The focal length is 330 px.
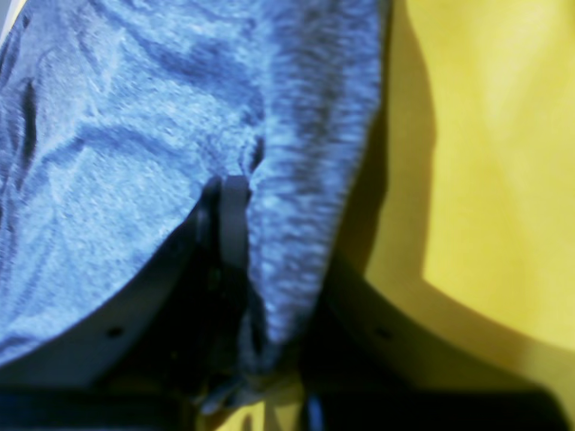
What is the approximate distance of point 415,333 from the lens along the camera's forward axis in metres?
0.061

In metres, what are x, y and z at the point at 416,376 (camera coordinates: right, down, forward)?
(0.019, 0.024, 0.050)

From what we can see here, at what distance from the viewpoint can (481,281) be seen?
3.32 inches

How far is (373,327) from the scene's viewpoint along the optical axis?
62 mm

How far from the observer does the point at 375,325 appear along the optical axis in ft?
0.207

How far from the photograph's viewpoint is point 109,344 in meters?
0.053

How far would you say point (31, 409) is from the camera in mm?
36

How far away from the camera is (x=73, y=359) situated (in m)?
0.049

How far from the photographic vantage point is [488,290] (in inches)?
3.28

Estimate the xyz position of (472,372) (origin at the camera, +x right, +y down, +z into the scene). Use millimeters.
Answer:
(28, 24, 51)
